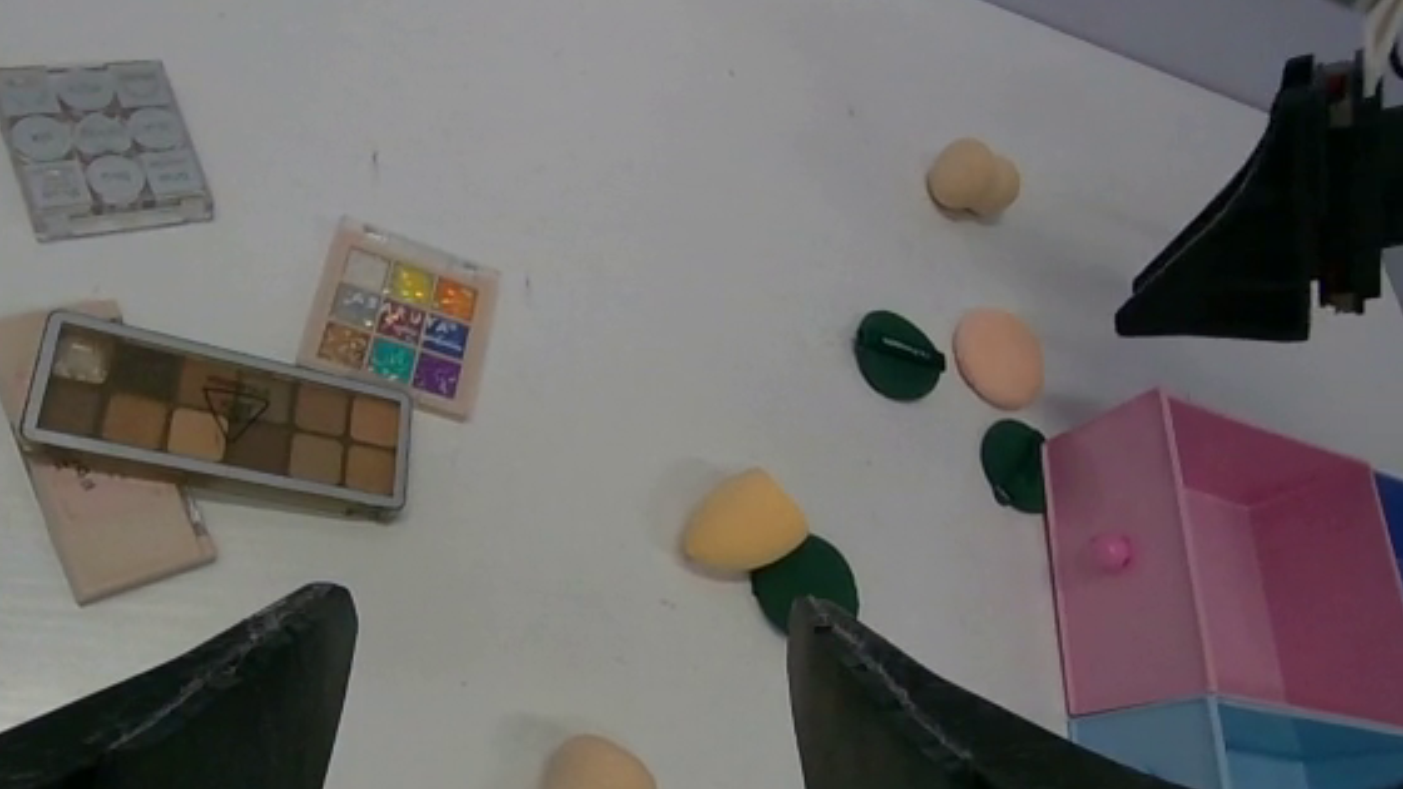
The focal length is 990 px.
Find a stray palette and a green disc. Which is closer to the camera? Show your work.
Stray palette: at (129, 394), depth ≈ 33.7 cm
Green disc: at (812, 569), depth ≈ 44.1 cm
Comparison: 33.7 < 44.1
Closer to the camera: stray palette
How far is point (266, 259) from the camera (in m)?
0.394
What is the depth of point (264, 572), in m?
0.351
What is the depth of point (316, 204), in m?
0.412
